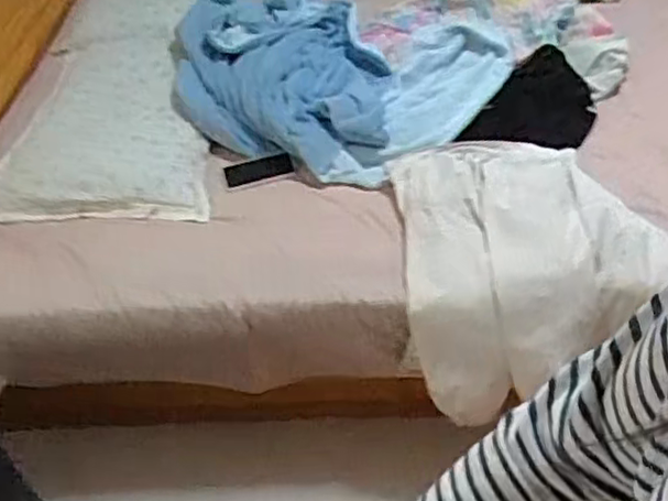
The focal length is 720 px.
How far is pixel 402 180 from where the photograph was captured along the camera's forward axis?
1521 mm

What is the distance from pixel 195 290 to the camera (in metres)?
1.40

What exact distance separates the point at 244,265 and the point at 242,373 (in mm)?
220

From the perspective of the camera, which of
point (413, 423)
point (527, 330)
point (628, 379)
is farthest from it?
point (413, 423)

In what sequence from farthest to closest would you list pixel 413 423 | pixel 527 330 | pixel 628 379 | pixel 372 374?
pixel 413 423, pixel 372 374, pixel 527 330, pixel 628 379

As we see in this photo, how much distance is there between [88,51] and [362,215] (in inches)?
38.79

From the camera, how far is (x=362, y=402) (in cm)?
156.9

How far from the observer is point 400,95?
5.879 ft

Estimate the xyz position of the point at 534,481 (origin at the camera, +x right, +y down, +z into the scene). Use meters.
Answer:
(0.115, 0.133, 0.401)

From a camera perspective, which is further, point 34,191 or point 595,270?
point 34,191

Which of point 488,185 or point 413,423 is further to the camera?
point 413,423

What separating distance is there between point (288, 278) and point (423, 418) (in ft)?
1.64

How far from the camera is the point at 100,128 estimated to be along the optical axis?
1.71 meters

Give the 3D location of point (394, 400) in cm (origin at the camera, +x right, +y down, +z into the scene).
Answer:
(13.3, 33.0, 157.1)

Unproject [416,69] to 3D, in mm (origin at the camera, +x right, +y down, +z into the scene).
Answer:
(208, -448, 1826)

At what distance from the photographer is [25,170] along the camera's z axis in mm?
1586

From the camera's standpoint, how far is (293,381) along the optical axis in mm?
1482

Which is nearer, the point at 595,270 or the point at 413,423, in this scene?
the point at 595,270

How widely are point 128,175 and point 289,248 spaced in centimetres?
41.3

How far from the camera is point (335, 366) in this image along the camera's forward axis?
146.9 cm

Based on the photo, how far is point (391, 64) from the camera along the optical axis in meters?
1.85

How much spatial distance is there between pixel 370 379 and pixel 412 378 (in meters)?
0.09

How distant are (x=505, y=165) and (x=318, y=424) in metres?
0.72
